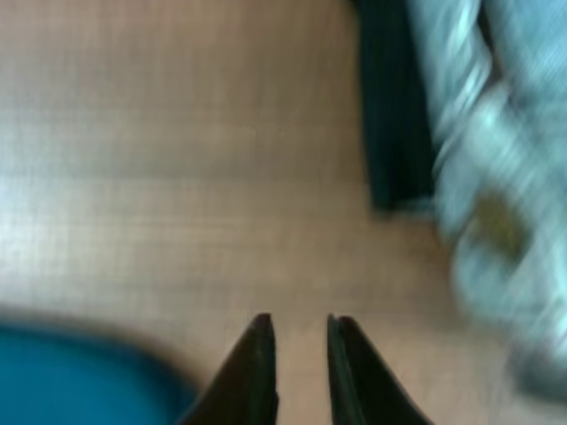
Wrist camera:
measured depth of the black fabric garment at column 396, row 132: 14.3 centimetres.
planar TCP move to the black fabric garment at column 396, row 132: Right 2.6 centimetres, then up 2.1 centimetres.
